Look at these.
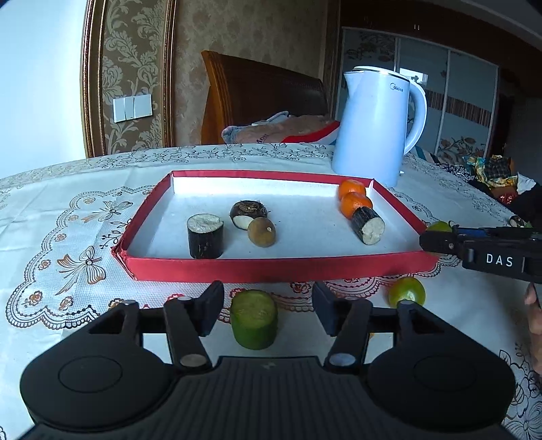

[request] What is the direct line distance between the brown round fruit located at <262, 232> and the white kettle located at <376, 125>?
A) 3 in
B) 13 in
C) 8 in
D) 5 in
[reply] B)
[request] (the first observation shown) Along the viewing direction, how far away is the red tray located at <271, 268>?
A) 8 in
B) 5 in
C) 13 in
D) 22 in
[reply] A)
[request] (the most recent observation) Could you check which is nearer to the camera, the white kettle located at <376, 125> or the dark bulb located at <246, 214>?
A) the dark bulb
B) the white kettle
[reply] A)
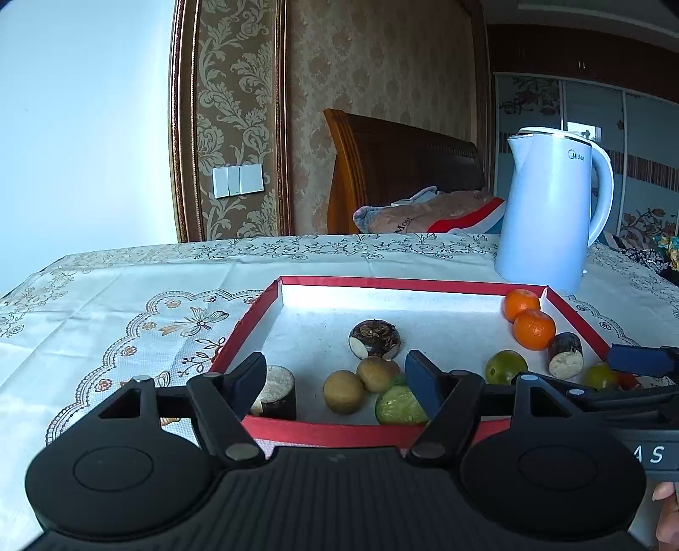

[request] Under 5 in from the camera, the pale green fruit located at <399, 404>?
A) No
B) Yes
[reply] A)
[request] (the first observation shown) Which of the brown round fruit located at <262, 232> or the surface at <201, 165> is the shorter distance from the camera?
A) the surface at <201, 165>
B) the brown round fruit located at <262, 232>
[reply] B)
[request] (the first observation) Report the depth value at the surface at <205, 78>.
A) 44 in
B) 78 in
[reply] A)
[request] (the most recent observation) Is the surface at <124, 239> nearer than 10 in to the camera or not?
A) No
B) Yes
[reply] A)
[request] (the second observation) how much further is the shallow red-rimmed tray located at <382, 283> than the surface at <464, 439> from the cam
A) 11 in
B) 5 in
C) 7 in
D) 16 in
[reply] A)
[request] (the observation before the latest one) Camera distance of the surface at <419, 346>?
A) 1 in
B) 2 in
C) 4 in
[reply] B)
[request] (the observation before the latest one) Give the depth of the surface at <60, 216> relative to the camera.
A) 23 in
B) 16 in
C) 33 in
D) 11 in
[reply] D)
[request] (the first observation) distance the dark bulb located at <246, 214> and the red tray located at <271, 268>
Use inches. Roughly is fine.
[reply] 3 in
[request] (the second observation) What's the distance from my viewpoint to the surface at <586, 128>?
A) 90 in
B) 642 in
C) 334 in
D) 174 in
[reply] A)
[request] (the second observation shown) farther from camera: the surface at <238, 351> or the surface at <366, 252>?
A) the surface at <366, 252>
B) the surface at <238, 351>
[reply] A)
